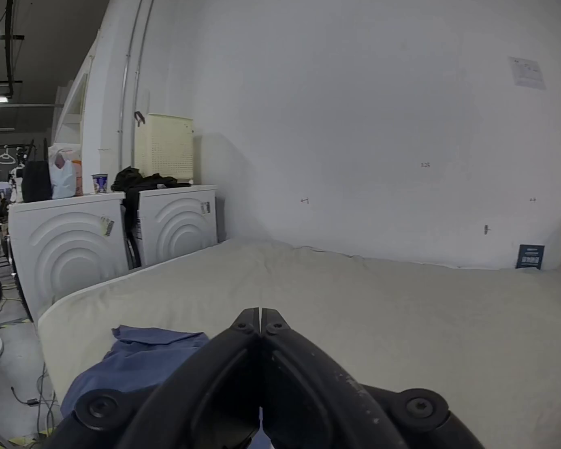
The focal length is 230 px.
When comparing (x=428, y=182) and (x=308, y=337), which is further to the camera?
(x=428, y=182)

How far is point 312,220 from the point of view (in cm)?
129.6

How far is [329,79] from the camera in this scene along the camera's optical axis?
1.089 m

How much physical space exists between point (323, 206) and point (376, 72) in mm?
788

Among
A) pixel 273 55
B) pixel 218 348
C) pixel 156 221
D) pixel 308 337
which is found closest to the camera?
pixel 218 348

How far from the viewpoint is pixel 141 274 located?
32.42 inches

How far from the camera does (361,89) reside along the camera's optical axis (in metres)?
1.017

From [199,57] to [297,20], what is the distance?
3.101 ft

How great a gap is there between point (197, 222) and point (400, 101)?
52.72 inches

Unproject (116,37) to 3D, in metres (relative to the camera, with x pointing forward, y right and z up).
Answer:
(1.248, -1.484, 1.698)

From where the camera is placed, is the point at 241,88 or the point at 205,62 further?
the point at 205,62

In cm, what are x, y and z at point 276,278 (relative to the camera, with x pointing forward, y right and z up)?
(85.8, -1.6, -20.5)

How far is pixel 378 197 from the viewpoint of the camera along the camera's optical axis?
1.088m

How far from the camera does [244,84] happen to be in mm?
1375

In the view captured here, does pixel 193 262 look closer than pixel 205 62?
Yes

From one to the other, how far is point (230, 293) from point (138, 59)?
7.371 feet

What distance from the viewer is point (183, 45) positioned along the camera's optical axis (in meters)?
1.631

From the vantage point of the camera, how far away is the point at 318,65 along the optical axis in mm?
1097

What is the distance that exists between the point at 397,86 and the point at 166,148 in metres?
1.439

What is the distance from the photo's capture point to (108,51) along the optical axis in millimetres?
1299

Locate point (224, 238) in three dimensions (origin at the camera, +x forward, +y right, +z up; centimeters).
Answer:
(169.1, -41.8, -11.0)

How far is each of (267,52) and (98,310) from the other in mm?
1644

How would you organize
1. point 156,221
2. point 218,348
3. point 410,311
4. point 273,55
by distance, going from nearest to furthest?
point 218,348
point 410,311
point 156,221
point 273,55
